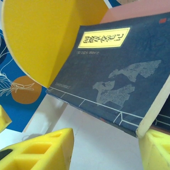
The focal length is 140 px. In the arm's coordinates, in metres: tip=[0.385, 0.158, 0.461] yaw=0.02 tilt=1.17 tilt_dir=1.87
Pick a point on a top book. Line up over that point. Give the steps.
Top book: at (133, 67)
Where the gripper would land: (110, 136)
Error right in the picture: about 0.024 m
Error up in the picture: about 0.055 m
Picture right, in the arm's axes = (cos(yaw), sin(yaw)) = (cos(0.02), sin(0.02)) = (1.000, 0.020)
Picture up, in the arm's axes = (-sin(yaw), cos(yaw)) = (-0.020, 1.000)
Move = error right * picture right + error up * picture up = 0.024 * (1.000, 0.020) + 0.055 * (-0.020, 1.000) = (0.023, 0.055) m
Goal = tip + move = (0.385, 0.158) + (0.023, 0.055) = (0.408, 0.213) m
Length of the move = sqrt(0.023^2 + 0.055^2) = 0.060 m
Lined up before the move (within 0.02 m)? 0.060 >= 0.02, so no
